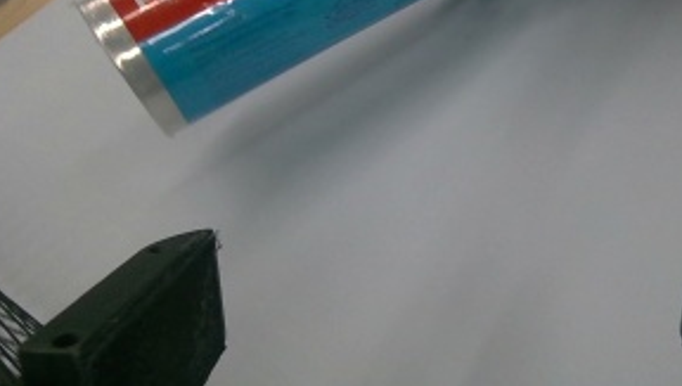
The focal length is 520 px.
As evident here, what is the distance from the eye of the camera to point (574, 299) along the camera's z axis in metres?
0.19

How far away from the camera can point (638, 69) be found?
0.815ft

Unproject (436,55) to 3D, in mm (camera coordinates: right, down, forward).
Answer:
(55, -77, 290)

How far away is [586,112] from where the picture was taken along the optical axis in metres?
0.24

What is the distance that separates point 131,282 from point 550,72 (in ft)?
0.80

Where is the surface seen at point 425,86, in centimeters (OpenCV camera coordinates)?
(4.6, -5.7, 27.8)

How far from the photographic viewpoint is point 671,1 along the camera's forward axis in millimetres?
269

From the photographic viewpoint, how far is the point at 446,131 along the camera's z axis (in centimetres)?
25.7

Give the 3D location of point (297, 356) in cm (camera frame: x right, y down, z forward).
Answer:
(-1.7, 6.7, 20.9)

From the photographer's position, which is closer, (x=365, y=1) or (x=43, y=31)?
(x=365, y=1)

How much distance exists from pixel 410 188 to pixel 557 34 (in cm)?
12.6

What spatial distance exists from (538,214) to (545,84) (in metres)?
0.08

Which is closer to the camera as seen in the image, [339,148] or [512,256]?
[512,256]

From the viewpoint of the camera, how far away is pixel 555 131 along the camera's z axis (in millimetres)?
239

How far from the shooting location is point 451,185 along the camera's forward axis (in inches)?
9.34

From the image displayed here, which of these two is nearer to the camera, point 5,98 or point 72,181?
point 72,181

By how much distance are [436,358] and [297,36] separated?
0.14 metres

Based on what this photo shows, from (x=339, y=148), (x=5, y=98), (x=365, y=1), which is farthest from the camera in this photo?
(x=5, y=98)

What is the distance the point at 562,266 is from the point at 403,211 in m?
0.07

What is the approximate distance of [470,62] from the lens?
280 millimetres

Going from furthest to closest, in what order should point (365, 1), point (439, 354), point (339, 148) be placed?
point (339, 148) > point (365, 1) > point (439, 354)

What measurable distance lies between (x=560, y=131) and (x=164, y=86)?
0.17m

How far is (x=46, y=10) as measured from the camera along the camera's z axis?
1.404 feet
